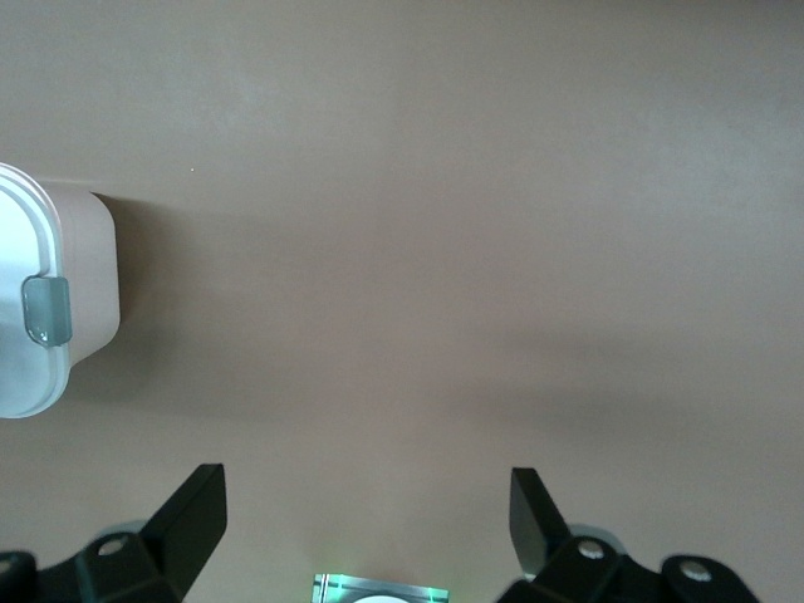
- What's the approach-axis offset to the lid at [34, 289] from the fingertips? Report lengths in millimeters. A rough figure will do. Tell me briefly.
- Roughly 276 mm ahead of the tips.
- Which way should I jog the tool to line it up with the lid at [34, 289], left or right? Tell me briefly.
- Left, that's it.
